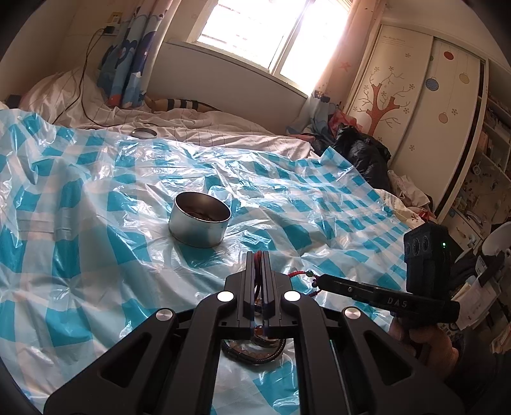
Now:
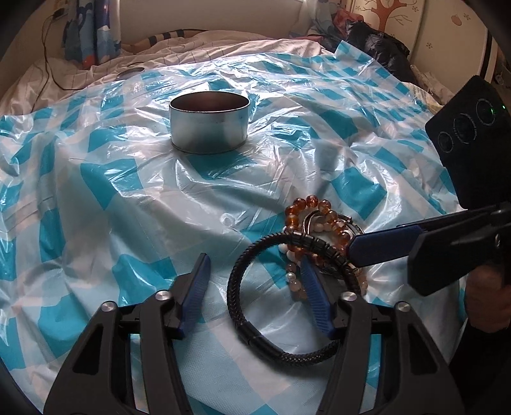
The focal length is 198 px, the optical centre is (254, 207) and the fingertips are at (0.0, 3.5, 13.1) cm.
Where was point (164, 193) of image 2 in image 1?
[164, 269]
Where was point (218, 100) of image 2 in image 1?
[209, 205]
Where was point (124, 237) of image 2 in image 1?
[132, 288]
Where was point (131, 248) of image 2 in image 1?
[136, 296]
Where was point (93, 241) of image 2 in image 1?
[105, 281]
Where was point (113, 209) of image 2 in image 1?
[127, 267]
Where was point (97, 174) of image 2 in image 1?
[120, 240]
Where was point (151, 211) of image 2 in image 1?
[155, 278]
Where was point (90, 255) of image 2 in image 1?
[101, 289]
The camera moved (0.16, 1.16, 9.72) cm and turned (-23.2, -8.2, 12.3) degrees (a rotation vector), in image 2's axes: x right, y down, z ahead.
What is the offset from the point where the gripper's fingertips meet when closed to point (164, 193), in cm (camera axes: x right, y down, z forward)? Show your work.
In image 1: (164, 269)
Lens distortion: too large to triangulate
Estimated depth ≈ 13.8 cm
Right of the camera ≈ -6.7 cm
Down from the camera ≈ -1.1 cm
Offset = (right, down, depth) − fingertips = (-6.7, -1.1, 13.8) − (0.0, 3.5, 13.1) = (-6.7, -4.6, 0.7) cm
Between the fingers? no
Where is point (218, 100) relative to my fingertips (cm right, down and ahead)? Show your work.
In image 1: (209, 205)
Lens distortion: too large to triangulate
Estimated depth ≈ 24.0 cm
Right of the camera ≈ -4.9 cm
Down from the camera ≈ -14.9 cm
Offset = (right, down, depth) − fingertips = (-4.9, -14.9, 24.0) − (0.0, 3.5, 13.1) = (-4.9, -18.4, 10.9) cm
Between the fingers? no
